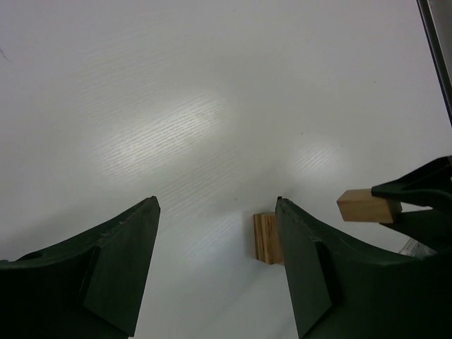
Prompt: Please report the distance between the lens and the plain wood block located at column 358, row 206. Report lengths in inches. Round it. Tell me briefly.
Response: 13 inches from the camera.

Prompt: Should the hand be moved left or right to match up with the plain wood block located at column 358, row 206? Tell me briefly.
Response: Easy: right.

